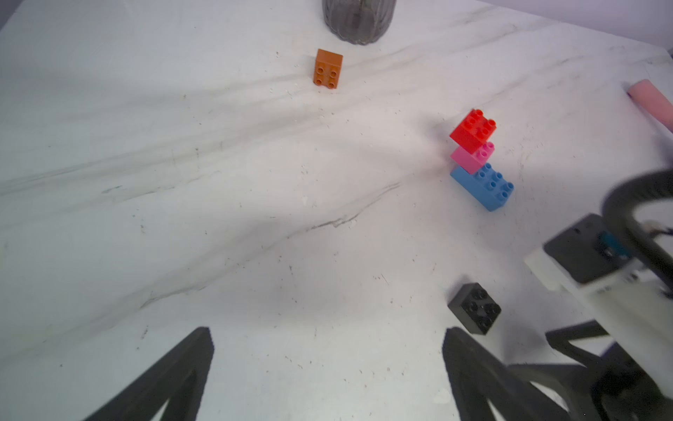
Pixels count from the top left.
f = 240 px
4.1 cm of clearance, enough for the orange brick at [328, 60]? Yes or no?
yes

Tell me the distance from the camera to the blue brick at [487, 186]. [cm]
26.9

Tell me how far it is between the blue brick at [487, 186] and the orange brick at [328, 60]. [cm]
23.1

